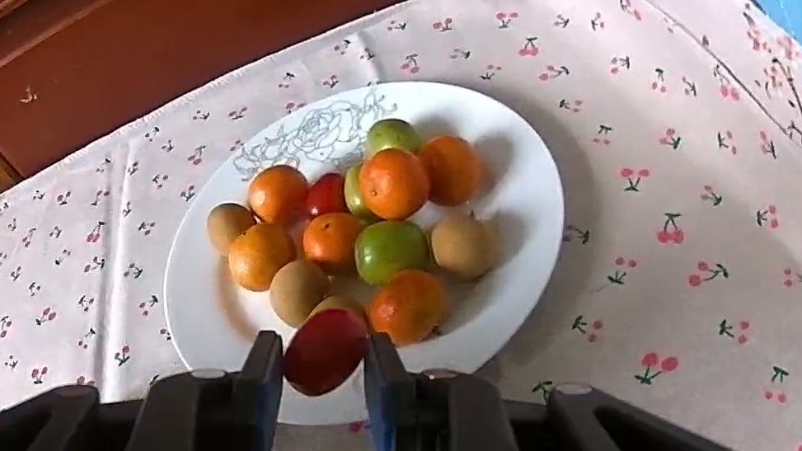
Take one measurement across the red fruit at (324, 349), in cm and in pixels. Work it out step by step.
Real span ≈ 1.6 cm
Opposite edges: (300, 328), (352, 373)
Apparent span = √((352 - 300)² + (373 - 328)²) = 69 px
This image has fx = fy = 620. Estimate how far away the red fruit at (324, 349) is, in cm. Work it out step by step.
Depth = focal length · real span / apparent span = 620 · 1.6 / 69 = 14.4 cm
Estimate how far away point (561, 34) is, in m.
0.347
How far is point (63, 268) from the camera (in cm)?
39.2
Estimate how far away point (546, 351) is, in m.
0.231
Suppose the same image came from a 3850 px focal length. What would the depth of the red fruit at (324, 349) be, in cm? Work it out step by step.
Depth = focal length · real span / apparent span = 3850 · 1.6 / 69 = 89.3 cm
